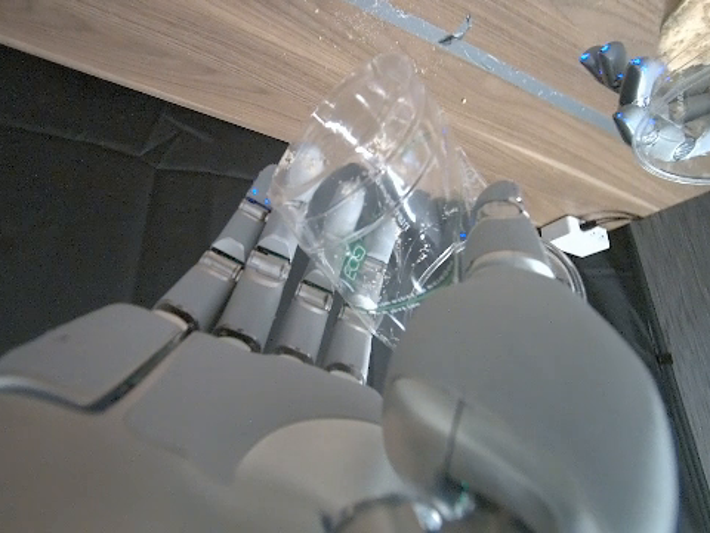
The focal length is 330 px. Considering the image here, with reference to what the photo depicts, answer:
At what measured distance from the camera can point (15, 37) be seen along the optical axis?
1.476 feet

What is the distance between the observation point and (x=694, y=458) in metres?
0.786

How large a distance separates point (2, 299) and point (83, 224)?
131 millimetres

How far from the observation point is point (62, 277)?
42.4cm

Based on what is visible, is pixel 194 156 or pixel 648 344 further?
pixel 648 344

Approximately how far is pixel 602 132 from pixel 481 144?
0.187m

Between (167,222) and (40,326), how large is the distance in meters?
0.207

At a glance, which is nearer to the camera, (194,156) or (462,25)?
(462,25)

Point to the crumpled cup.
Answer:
(369, 135)

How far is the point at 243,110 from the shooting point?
55.7 cm

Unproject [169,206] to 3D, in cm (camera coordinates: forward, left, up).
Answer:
(51.0, 30.1, 8.9)

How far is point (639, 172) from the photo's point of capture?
0.678 metres

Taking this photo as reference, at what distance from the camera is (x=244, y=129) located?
60.1 cm

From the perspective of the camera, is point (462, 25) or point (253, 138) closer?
point (462, 25)

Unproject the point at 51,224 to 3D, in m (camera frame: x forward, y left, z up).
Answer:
(0.438, 0.435, 0.056)

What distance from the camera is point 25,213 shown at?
1.410ft

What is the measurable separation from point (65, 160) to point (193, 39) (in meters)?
0.258

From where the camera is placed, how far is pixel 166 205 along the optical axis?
0.509 metres
